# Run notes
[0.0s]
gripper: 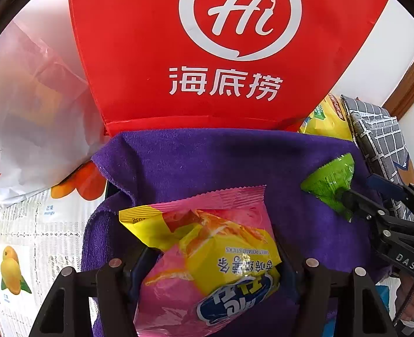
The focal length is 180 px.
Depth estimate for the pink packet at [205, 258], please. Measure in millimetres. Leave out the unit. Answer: 73
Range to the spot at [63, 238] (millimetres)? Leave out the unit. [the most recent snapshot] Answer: 130
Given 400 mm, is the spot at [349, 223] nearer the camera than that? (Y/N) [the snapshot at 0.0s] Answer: Y
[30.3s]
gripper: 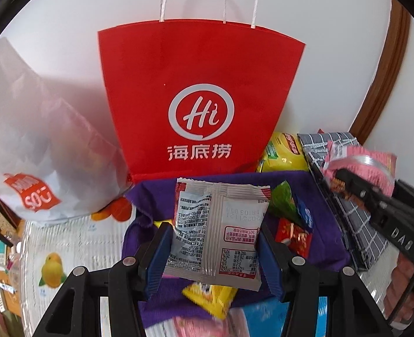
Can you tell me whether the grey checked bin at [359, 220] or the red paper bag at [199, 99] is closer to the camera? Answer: red paper bag
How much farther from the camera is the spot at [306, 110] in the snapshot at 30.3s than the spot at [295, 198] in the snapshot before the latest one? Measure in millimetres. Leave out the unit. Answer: 214
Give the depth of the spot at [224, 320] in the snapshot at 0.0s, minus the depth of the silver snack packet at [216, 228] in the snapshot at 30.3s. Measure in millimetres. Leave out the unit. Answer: -38
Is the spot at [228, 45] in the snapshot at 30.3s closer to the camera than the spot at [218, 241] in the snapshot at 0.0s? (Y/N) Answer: N
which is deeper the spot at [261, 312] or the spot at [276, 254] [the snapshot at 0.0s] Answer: spot at [261, 312]
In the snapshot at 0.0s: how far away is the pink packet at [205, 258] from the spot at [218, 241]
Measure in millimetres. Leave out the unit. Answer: 10
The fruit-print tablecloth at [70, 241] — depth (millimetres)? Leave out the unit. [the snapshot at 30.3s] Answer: 225
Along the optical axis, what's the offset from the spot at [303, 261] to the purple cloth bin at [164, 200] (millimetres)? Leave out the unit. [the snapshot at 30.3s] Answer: 228
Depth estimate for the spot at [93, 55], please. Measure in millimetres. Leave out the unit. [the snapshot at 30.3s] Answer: 207
